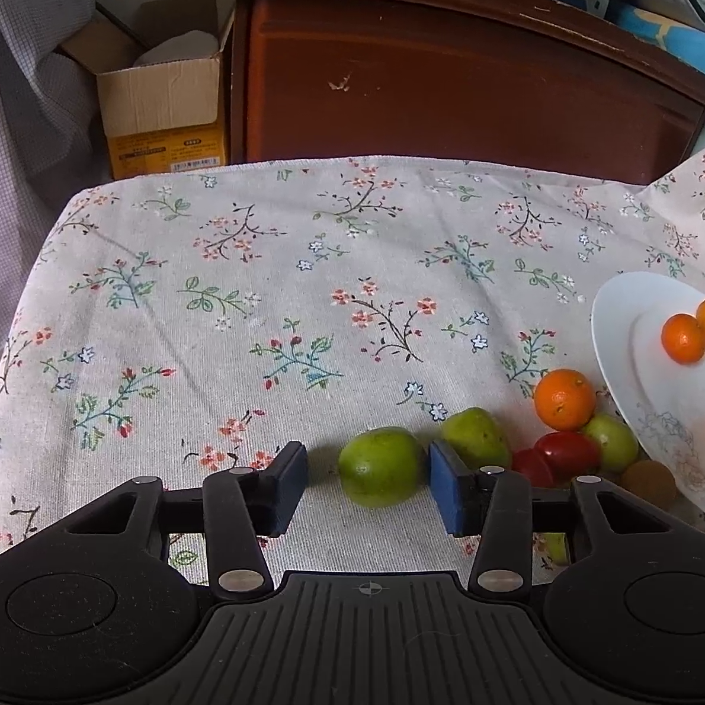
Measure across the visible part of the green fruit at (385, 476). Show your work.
Real size ≈ 2.8 cm
Edges: (370, 431), (394, 504)
Size in the image = √((394 - 370)² + (504 - 431)²) = 77 px
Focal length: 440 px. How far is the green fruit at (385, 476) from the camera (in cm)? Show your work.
Distance from the camera = focal length · real size / size in the image = 440 · 2.8 / 77 = 16.0 cm
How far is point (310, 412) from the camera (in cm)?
18.6
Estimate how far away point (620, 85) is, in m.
0.29
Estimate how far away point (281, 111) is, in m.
0.28
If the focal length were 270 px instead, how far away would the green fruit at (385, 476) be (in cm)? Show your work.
Distance from the camera = focal length · real size / size in the image = 270 · 2.8 / 77 = 9.8 cm
